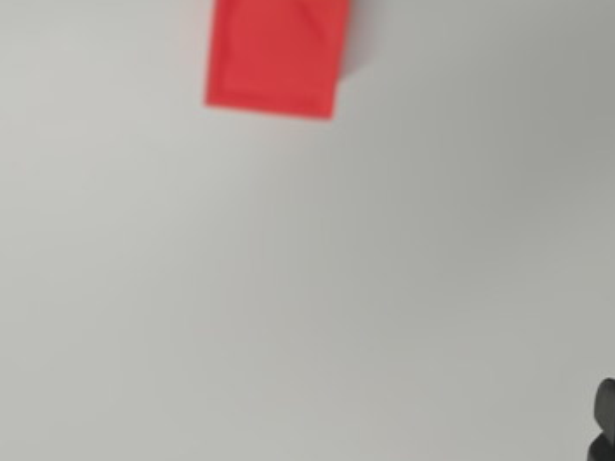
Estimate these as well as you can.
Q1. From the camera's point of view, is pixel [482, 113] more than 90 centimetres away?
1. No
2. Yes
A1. 1

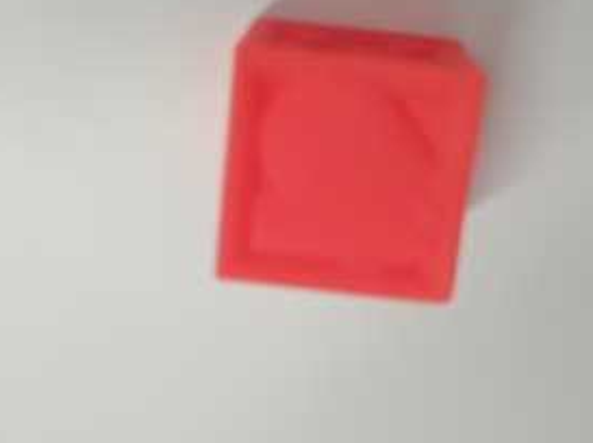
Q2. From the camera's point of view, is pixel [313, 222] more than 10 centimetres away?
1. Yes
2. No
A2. 1

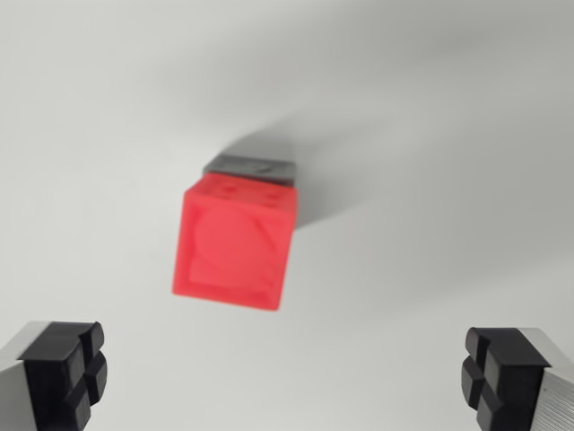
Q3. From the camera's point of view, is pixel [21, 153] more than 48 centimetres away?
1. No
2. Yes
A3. 1

